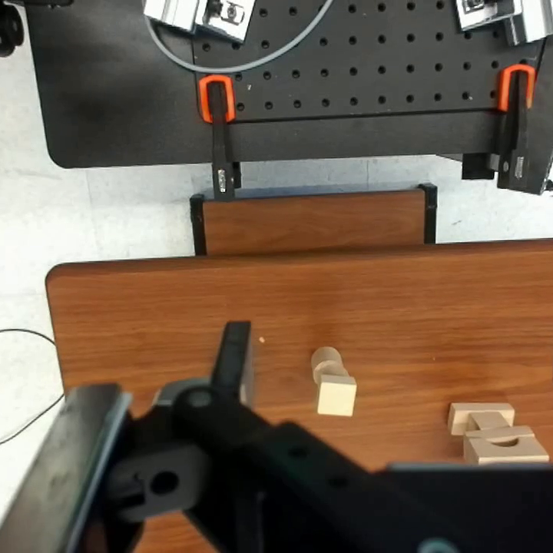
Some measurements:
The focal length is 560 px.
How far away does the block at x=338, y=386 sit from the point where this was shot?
47 cm.
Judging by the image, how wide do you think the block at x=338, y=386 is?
3 cm.
